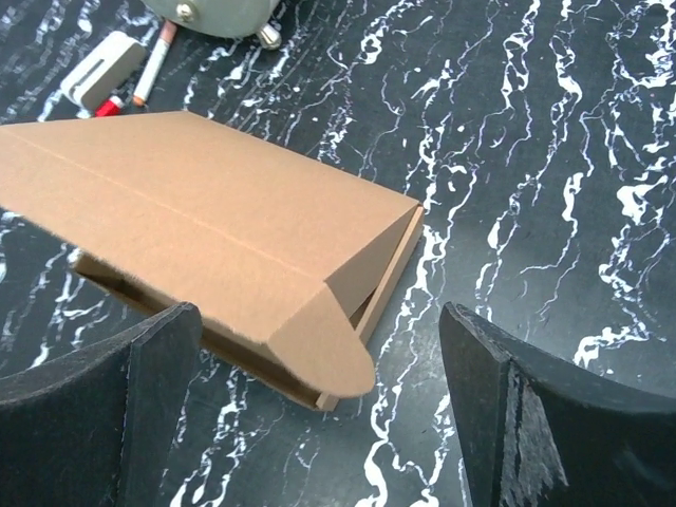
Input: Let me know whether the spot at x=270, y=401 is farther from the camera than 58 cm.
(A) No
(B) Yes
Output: A
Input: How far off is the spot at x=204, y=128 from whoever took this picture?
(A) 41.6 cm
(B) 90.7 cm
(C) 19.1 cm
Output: A
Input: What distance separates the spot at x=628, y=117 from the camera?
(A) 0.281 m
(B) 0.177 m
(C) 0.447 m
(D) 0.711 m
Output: C
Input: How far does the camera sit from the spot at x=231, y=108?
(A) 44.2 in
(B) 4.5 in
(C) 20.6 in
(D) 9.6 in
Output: C
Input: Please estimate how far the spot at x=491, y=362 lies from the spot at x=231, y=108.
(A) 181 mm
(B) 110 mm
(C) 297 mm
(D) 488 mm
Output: D
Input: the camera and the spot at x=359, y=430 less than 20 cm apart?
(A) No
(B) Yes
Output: A
